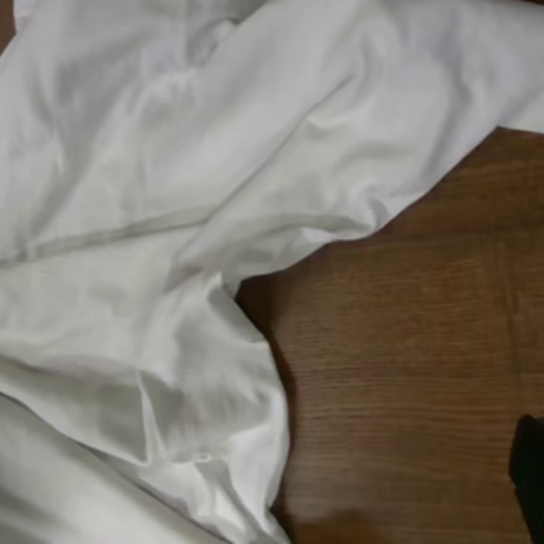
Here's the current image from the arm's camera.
With respect to the gripper tips, the lateral displacement of the white garment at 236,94 is 0.5 inches left.
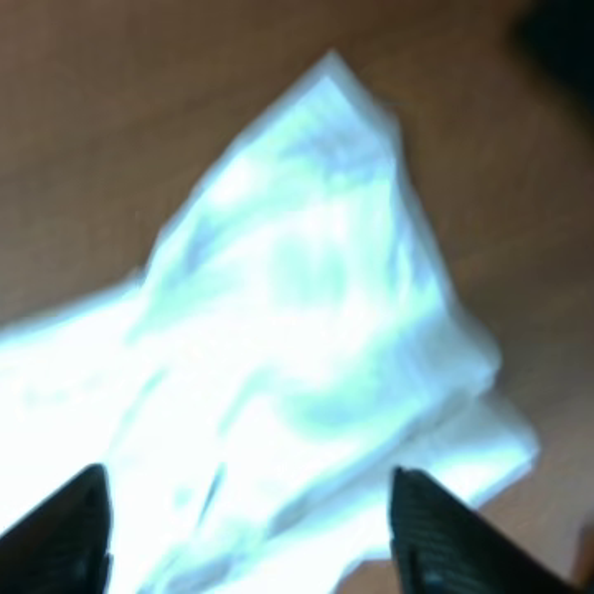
With respect to the gripper tips, the lateral displacement of the white garment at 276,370 is 0.2 inches right.
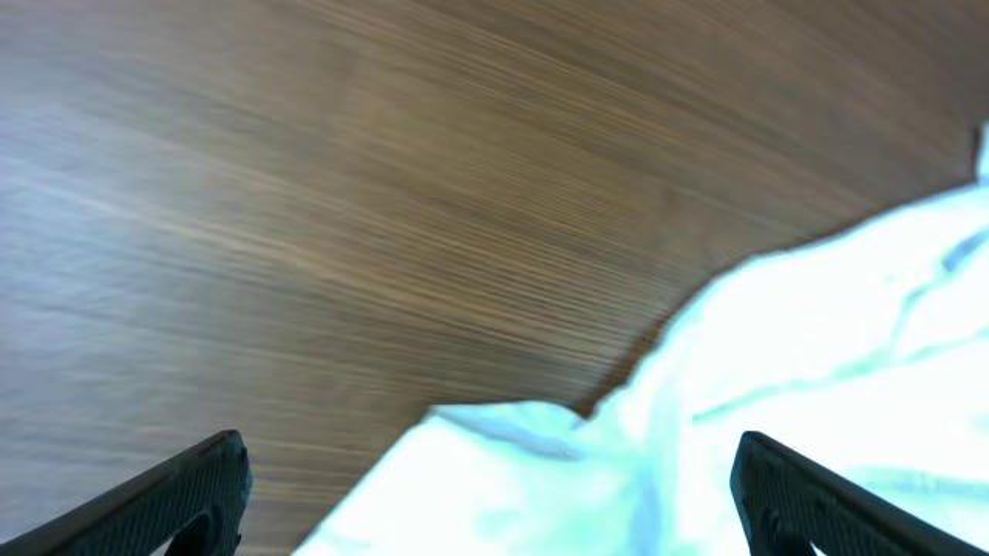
With respect to the gripper tips, the lateral displacement of the white garment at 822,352 is 7.4 inches right.
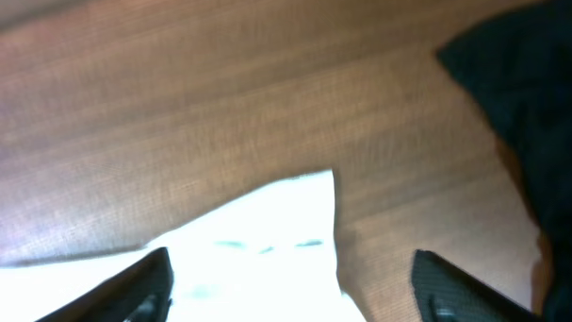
With respect to the gripper tips, the lateral displacement of the black garment at 524,60 is 7.1 inches right.
